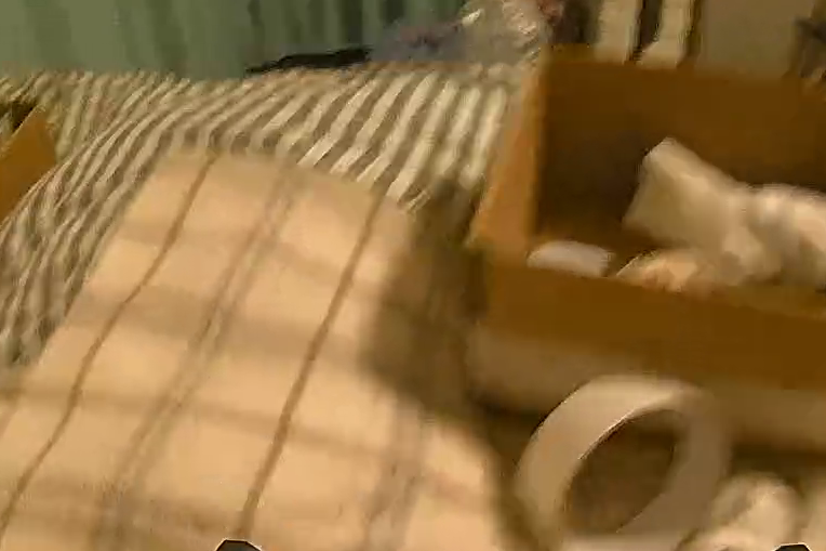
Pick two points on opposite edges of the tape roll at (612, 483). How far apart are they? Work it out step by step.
Actual span ≈ 8.4 cm
Edge pixels: (547, 549), (702, 393)
Apparent span = √((702 - 547)² + (549 - 393)²) = 220 px
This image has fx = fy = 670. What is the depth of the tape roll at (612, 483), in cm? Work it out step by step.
Distance = focal length × actual span / apparent span = 670 × 8.4 / 220 = 25.6 cm
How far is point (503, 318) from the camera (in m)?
0.263
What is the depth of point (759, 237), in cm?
34.2
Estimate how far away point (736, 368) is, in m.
0.258
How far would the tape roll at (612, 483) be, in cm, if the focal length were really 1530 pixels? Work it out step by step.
Distance = focal length × actual span / apparent span = 1530 × 8.4 / 220 = 58.4 cm
